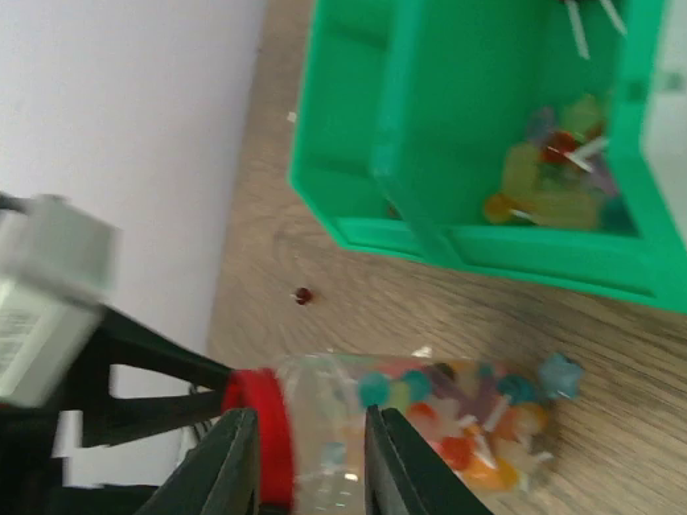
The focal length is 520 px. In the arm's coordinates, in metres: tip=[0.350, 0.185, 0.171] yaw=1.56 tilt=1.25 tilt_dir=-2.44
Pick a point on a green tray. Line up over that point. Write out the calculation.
Green tray: pixel (476, 246)
Where the gripper would land: right of the image
Error right in the image ~ -0.068 m
Error up in the image ~ 0.082 m
Image right, in the arm's axes = (cos(yaw), sin(yaw)) = (cos(1.56), sin(1.56)) = (0.011, 1.000)
Image up, in the arm's axes = (-sin(yaw), cos(yaw)) = (-1.000, 0.011)
Move = error right * image right + error up * image up = -0.068 * (0.011, 1.000) + 0.082 * (-1.000, 0.011) = (-0.083, -0.067) m
Target = tip + move = (0.350, 0.185) + (-0.083, -0.067) = (0.267, 0.118) m
Distance to move = sqrt((-0.083)**2 + (-0.067)**2) = 0.107 m
Lined up to begin with (within 0.02 m)? 0.107 >= 0.02, so no
